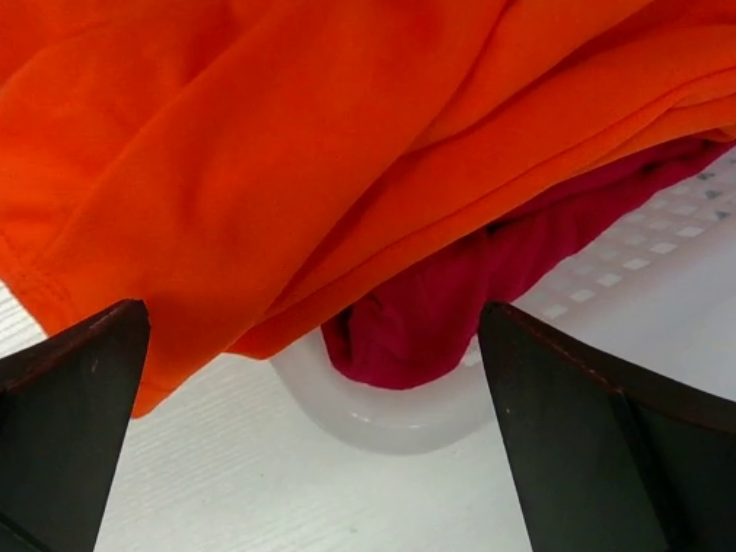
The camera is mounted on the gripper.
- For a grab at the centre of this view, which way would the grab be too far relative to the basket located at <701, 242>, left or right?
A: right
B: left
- B
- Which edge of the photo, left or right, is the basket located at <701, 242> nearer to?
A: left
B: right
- B
